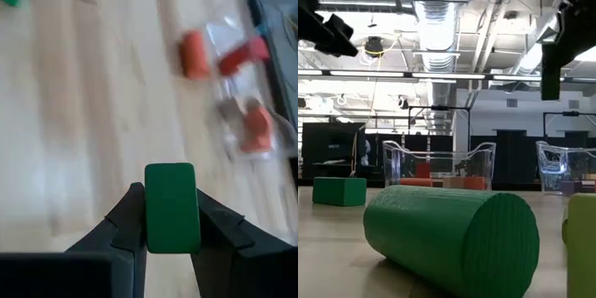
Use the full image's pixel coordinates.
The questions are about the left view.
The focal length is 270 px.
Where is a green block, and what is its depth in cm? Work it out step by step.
Location: (171, 208)
Opposite edges: (170, 163), (174, 253)
Apparent size = sqrt((174 - 170)^2 + (253 - 163)^2) = 90 px
Actual size: about 2.6 cm
Distance = focal length * actual size / apparent size = 270 * 2.6 / 90 = 7.8 cm
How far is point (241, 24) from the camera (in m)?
0.502
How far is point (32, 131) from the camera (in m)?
0.257
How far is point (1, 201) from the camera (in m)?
0.230
